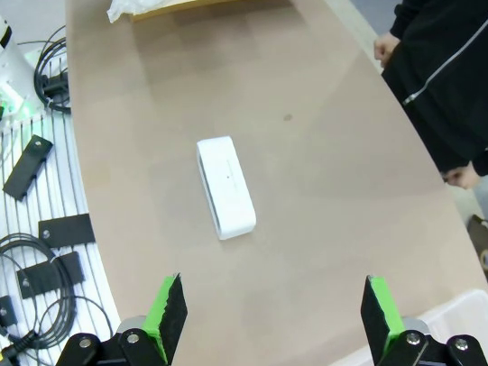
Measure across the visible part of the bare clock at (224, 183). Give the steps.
Physical span: about 13.7 cm
Edge pixels: (212, 138), (239, 235)
Span in pixels = sqrt((239 - 212)^2 + (235 - 138)^2) = 101 px
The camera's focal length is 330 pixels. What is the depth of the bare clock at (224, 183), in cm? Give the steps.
Distance from the camera = focal length * physical span / span in pixels = 330 * 13.7 / 101 = 44.8 cm
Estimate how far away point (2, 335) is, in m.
0.462
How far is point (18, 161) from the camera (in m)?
0.594
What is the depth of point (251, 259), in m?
0.461
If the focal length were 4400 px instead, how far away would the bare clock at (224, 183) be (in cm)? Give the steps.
Distance from the camera = focal length * physical span / span in pixels = 4400 * 13.7 / 101 = 596.8 cm
